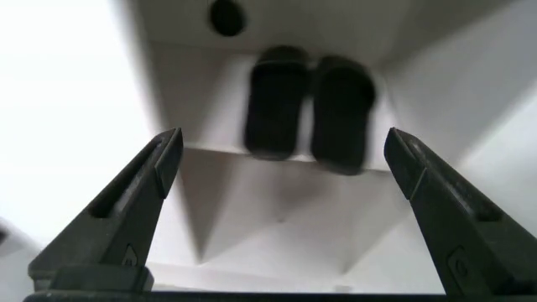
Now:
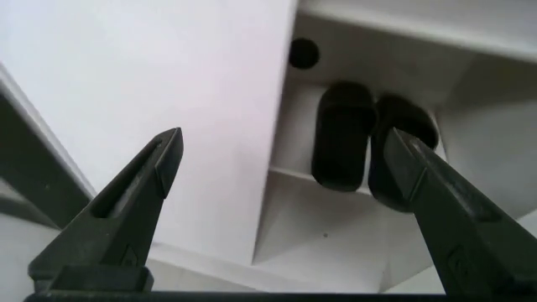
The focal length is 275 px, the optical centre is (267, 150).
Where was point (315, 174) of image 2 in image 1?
[248, 144]
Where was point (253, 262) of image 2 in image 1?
[201, 260]
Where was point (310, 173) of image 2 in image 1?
[242, 145]
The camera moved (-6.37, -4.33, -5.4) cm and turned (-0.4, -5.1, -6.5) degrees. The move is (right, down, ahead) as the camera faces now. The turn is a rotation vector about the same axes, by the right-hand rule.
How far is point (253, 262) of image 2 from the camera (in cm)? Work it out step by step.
Same point in image 1: (201, 260)
Lens distortion: small
With the camera's turn undone = (201, 260) rotated by (0.4, 5.1, 6.5) degrees = (215, 249)
Disparity in x = 215 - 253 = -38 px
Pixels from centre = 215 - 267 = -52 px
Depth = (focal length * move right - pixels from centre * move ahead) / disparity = (275 * (-6.37) - (-52) * (-5.4)) / (-38) = (-1751.75 - 280.8) / (-38) = -2032.55 / (-38) = 53.5 cm
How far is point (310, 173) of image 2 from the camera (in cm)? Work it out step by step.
Same point in image 1: (242, 145)
Lens distortion: small
With the camera's turn undone = (242, 145) rotated by (0.4, 5.1, 6.5) degrees = (267, 142)
Disparity in x = 267 - 310 = -43 px
Pixels from centre = 267 - 267 = 0 px
Depth = (focal length * move right - pixels from centre * move ahead) / disparity = (275 * (-6.37) - 0 * (-5.4)) / (-43) = (-1751.75 - 0) / (-43) = -1751.75 / (-43) = 40.7 cm
